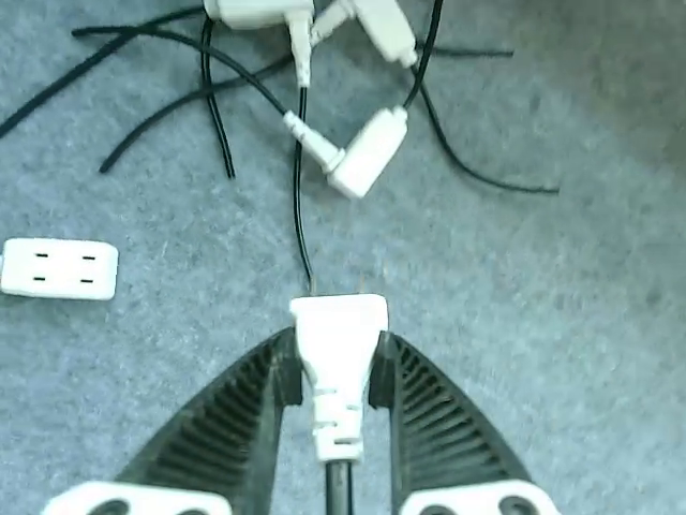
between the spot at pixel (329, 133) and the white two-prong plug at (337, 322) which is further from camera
The spot at pixel (329, 133)
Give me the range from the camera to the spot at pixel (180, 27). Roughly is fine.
Around 0.27 m
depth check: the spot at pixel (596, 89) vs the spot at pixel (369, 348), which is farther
The spot at pixel (596, 89)
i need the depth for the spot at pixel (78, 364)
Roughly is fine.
Around 0.26 m
